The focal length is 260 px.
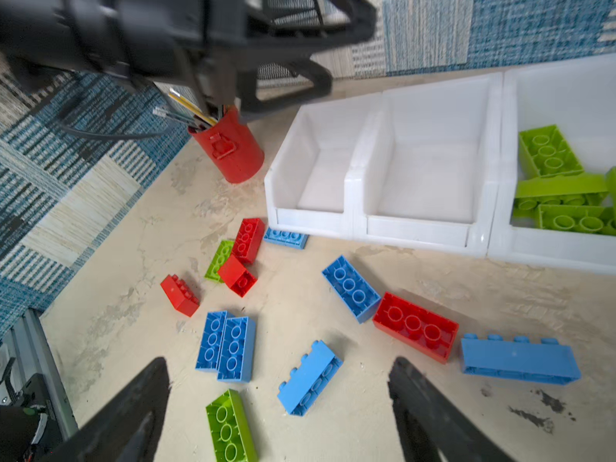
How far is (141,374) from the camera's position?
0.252 feet

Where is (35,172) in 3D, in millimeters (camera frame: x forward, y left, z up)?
(487, 577, 116)

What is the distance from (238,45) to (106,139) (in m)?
0.673

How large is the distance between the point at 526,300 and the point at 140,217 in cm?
65.6

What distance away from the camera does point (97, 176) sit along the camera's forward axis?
580mm

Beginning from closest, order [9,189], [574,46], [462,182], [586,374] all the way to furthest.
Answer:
[586,374]
[462,182]
[574,46]
[9,189]

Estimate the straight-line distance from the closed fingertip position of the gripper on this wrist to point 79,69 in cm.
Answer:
18.4

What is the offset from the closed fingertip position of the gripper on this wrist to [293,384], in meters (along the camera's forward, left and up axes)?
(0.149, 0.003, -0.084)

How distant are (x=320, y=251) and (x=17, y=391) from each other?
0.579m

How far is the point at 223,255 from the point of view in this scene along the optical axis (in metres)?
0.390

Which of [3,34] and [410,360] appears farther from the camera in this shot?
[410,360]

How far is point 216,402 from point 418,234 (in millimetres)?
265

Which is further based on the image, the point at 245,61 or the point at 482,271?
the point at 482,271

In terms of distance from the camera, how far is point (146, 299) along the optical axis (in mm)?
412

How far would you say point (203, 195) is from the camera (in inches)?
20.08

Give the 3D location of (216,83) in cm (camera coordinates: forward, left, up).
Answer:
(13.5, 5.0, 7.5)

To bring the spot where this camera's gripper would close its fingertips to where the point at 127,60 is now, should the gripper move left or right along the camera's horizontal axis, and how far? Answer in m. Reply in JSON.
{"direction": "left", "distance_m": 0.086}

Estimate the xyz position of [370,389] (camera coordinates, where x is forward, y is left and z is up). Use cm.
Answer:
(25.0, -5.6, -13.7)

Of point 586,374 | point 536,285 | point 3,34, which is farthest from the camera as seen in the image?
point 536,285

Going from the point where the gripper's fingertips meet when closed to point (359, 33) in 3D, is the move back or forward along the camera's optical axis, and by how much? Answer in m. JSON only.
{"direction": "forward", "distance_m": 0.043}

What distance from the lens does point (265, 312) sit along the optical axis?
32.6 centimetres

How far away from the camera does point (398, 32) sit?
18.28 inches

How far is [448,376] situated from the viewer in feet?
0.780

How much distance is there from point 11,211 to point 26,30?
59.6cm

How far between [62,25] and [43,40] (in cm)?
1.4

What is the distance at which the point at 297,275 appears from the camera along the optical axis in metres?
0.339

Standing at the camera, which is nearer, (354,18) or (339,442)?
(354,18)
